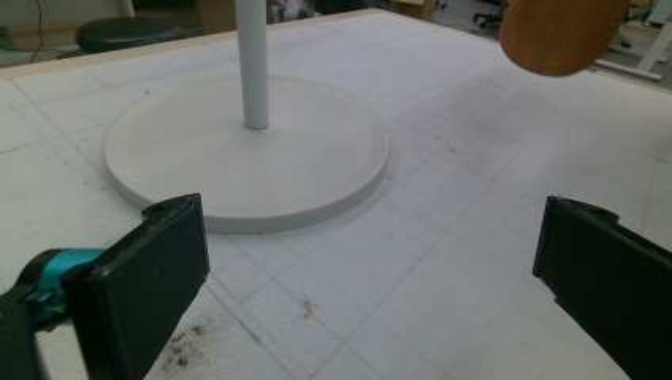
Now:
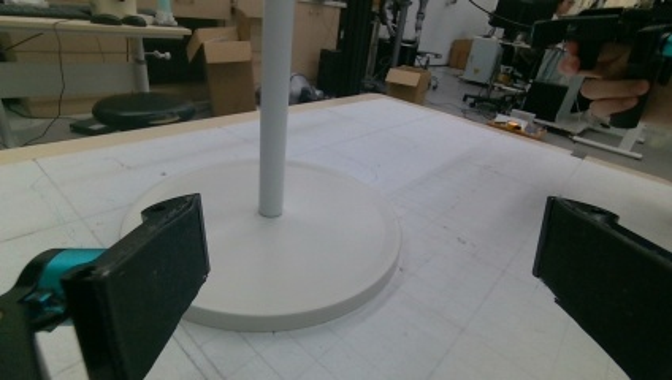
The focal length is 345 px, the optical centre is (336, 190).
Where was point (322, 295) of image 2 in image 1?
[307, 199]
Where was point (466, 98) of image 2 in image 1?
[477, 18]
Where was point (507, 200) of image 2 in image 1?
[506, 113]
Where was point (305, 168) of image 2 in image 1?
[293, 83]
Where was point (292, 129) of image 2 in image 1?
[282, 44]
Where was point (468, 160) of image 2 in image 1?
[468, 74]
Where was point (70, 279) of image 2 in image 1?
on the gripper
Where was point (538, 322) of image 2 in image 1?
[522, 224]
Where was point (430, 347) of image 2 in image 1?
[412, 246]
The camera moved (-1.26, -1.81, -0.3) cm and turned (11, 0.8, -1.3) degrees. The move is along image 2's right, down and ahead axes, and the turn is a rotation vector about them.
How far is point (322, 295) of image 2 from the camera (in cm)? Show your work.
In image 1: (307, 199)
Lens distortion: small
With the camera's turn undone = (307, 199) rotated by (-11, -0.8, 1.3) degrees = (300, 266)
Parallax in y = 266 - 295 = -29 px
Pixels from centre = 266 - 190 = 76 px
Depth = (focal length * move down - pixels from centre * move ahead) / parallax = (345 * (-1.81) - 76 * (-0.3)) / (-29) = (-624.45 - (-22.8)) / (-29) = -601.65 / (-29) = 20.7 cm
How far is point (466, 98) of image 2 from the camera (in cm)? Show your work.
In image 1: (477, 18)
Lens distortion: small
With the camera's turn undone = (477, 18) rotated by (-11, -0.8, 1.3) degrees = (465, 98)
Parallax in x = 465 - 466 = -1 px, too small to triangulate
Estimated depth ≈ 371.1 cm
